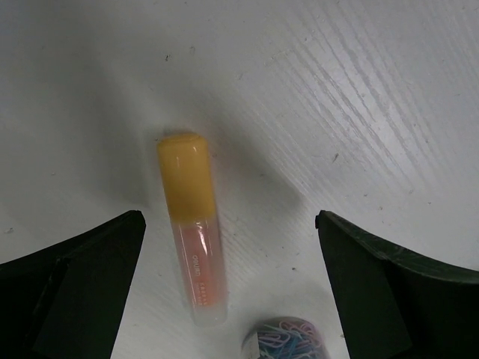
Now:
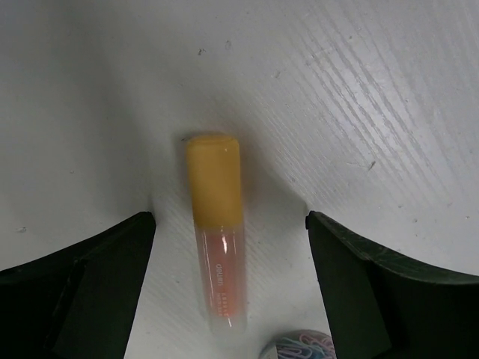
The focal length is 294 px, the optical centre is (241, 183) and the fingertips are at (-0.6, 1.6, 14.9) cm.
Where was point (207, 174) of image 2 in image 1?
[178, 171]
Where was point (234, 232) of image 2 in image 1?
[207, 225]
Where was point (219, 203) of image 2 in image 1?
[191, 198]
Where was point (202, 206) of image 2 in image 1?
[175, 201]
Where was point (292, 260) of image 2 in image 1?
[268, 250]
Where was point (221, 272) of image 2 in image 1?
[197, 263]
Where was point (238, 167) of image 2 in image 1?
[207, 163]
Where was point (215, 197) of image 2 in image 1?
[188, 193]
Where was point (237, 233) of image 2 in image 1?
[211, 226]
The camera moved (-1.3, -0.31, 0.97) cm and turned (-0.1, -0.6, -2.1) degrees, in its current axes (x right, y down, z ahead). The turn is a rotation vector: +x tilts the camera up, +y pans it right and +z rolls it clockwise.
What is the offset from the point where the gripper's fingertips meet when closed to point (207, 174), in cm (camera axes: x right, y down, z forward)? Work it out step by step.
In image 1: (178, 171)
Lens distortion: small
Without the rotation = (178, 171) rotated by (0.1, 0.6, 2.1) degrees = (182, 168)
Disparity in x = 182 − 207 = -25 px
Pixels from centre = 182 − 241 = -59 px
Depth = (focal length × move right − pixels from centre × move ahead) ÷ disparity = (294 × (-1.3) − (-59) × 0.97) ÷ (-25) = (-382.2 − (-57.23)) ÷ (-25) = -324.97 ÷ (-25) = 13.0 cm
Right of the camera = (x − centre x) × depth ÷ focal length = (207 − 241) × 13.0 ÷ 294 = -1.5 cm
Down from the camera = (y − centre y) × depth ÷ focal length = (174 − 183) × 13.0 ÷ 294 = -0.4 cm
From the fingertips = (right, down, depth) − fingertips = (-1.5, -0.4, 13.0) − (-0.6, 1.6, 14.9) = (-0.9, -2.0, -1.9) cm
Between the fingers? no
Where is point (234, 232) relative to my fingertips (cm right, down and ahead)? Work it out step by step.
In image 1: (207, 225)
Lens distortion: small
Without the rotation = (207, 225) rotated by (0.1, 0.6, 2.1) degrees = (209, 223)
Disparity in x = 209 − 234 = -25 px
Pixels from centre = 209 − 241 = -32 px
Depth = (focal length × move right − pixels from centre × move ahead) ÷ disparity = (294 × (-1.3) − (-32) × 0.97) ÷ (-25) = (-382.2 − (-31.04)) ÷ (-25) = -351.16 ÷ (-25) = 14.0 cm
Right of the camera = (x − centre x) × depth ÷ focal length = (234 − 241) × 14.0 ÷ 294 = -0.3 cm
Down from the camera = (y − centre y) × depth ÷ focal length = (232 − 183) × 14.0 ÷ 294 = 2.3 cm
From the fingertips = (right, down, depth) − fingertips = (-0.3, 2.3, 14.0) − (-0.6, 1.6, 14.9) = (0.3, 0.7, -0.9) cm
Between the fingers? yes
